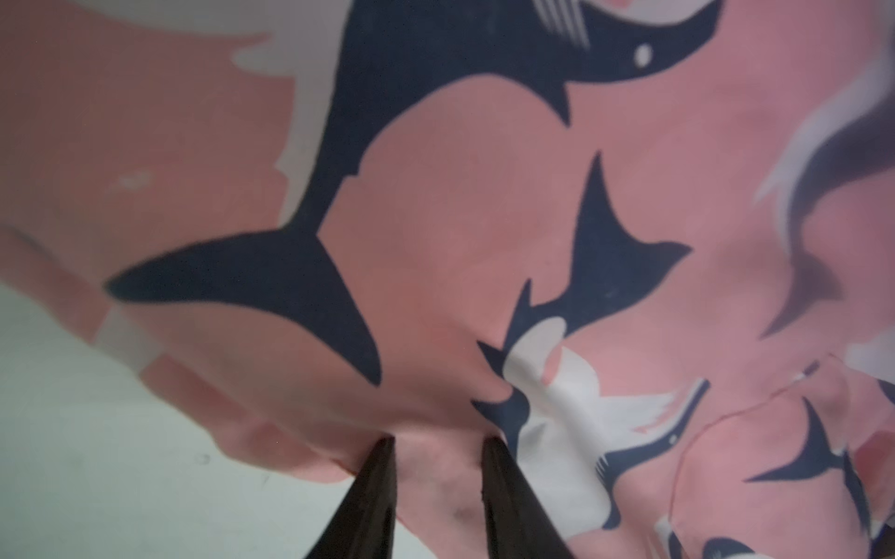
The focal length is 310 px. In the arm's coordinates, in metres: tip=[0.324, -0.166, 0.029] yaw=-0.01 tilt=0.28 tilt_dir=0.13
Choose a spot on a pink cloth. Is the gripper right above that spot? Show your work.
Pink cloth: at (154, 136)
Spot straight below the gripper: (440, 440)
Error right in the image ≈ -0.057 m
Error up in the image ≈ 0.083 m
Image right, in the arm's axes = (cos(yaw), sin(yaw)) = (cos(-0.01), sin(-0.01)) = (1.000, -0.010)
Image up, in the arm's axes = (-sin(yaw), cos(yaw)) = (0.010, 1.000)
Move = error right * image right + error up * image up = -0.057 * (1.000, -0.010) + 0.083 * (0.010, 1.000) = (-0.056, 0.084) m
Target = tip + move = (0.324, -0.166) + (-0.056, 0.084) = (0.268, -0.082) m
Length of the move = sqrt((-0.056)^2 + 0.084^2) = 0.101 m
Lined up (within 0.02 m)? 0.101 >= 0.02, so no
